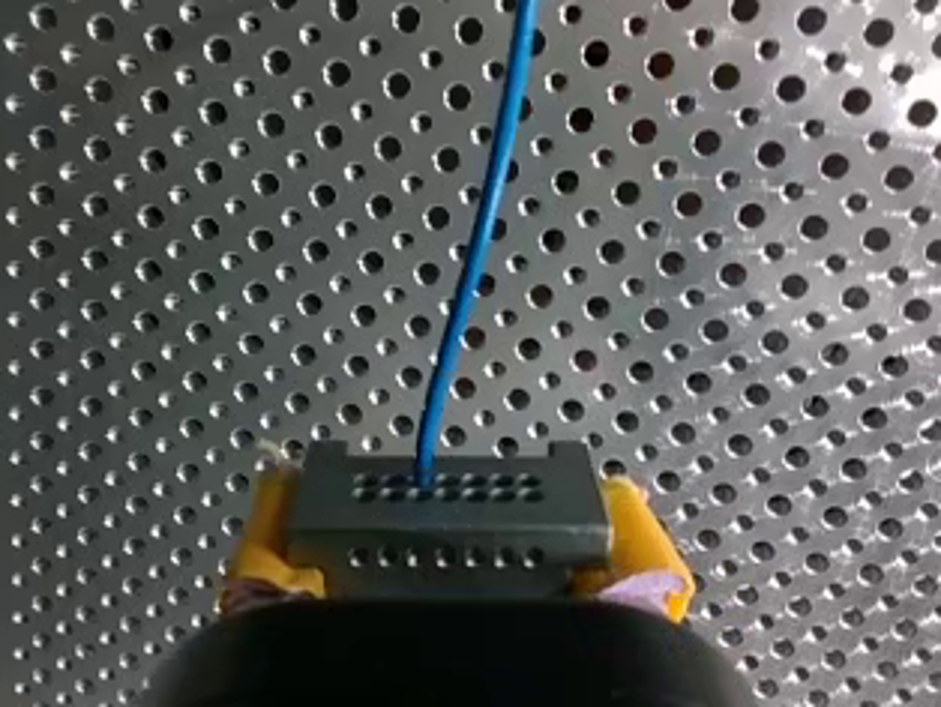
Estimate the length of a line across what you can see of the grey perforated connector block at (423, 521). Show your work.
Actual size ≈ 4.2 cm
Edge pixels: (289, 521), (606, 521)
Size in pixels = 606 - 289 = 317 px
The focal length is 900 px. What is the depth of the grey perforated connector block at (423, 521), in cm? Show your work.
Depth = focal length · actual size / size in pixels = 900 · 4.2 / 317 = 11.9 cm
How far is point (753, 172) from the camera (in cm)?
28.7
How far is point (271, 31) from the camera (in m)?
0.291
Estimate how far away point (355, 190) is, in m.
0.306
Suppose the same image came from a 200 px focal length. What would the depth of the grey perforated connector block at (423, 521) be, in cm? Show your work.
Depth = focal length · actual size / size in pixels = 200 · 4.2 / 317 = 2.6 cm
